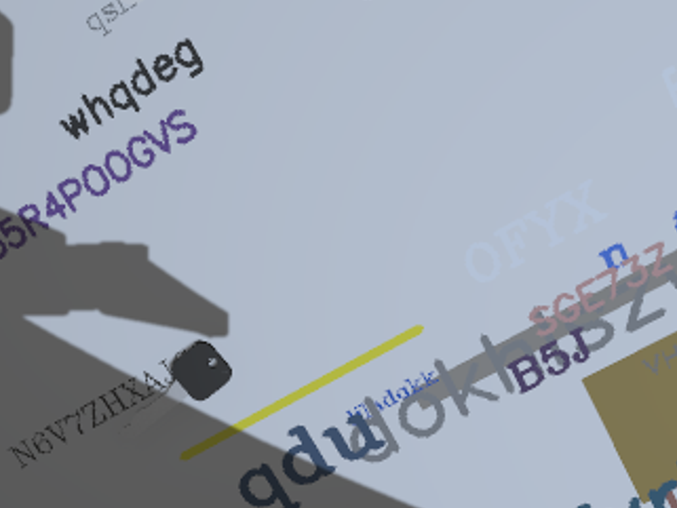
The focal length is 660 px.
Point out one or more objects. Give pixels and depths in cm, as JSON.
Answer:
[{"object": "key", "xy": [186, 382], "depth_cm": 24.9}]

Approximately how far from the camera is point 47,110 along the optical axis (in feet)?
0.780

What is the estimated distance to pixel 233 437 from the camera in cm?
25.6

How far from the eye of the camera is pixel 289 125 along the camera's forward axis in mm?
246

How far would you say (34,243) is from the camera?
242mm

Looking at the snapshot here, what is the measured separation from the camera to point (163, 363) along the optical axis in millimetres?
250
